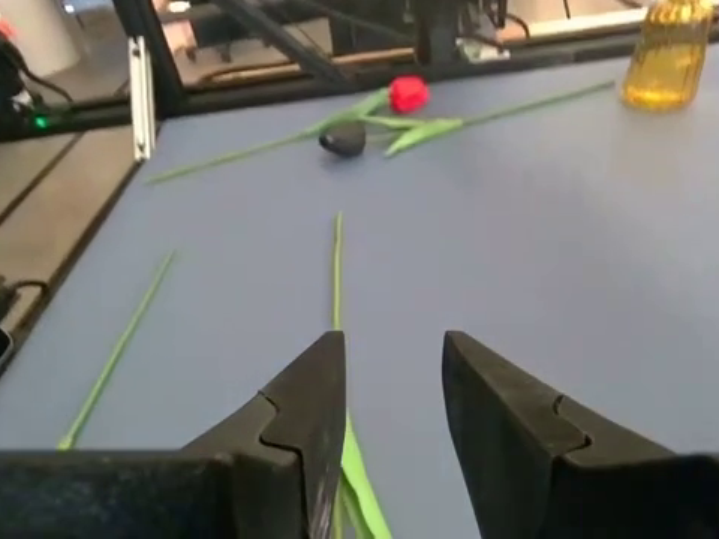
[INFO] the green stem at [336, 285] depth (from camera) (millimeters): 355
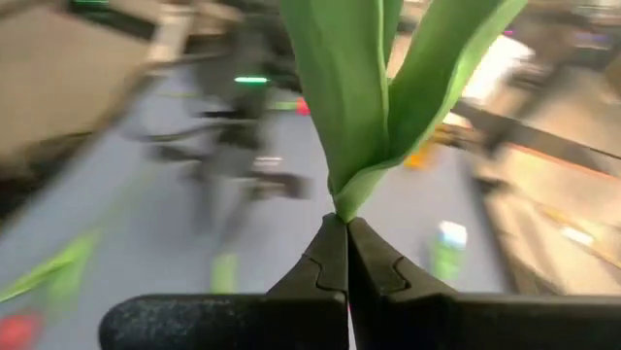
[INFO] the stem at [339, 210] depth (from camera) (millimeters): 105
